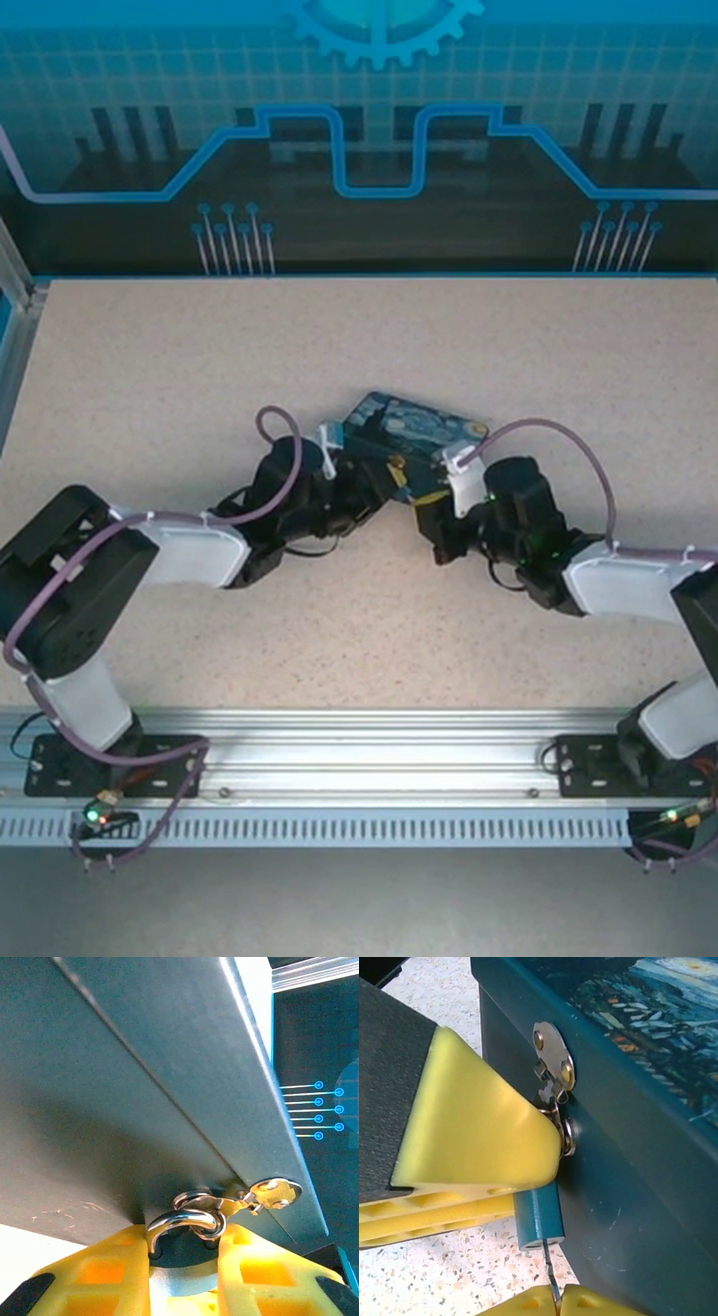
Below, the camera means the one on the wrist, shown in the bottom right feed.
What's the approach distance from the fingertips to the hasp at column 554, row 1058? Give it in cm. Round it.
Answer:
2 cm.
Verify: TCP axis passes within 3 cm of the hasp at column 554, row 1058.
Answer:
Nope.
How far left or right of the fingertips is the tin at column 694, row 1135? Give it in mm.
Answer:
20 mm right.
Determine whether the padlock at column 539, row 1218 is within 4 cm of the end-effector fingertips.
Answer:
Yep.
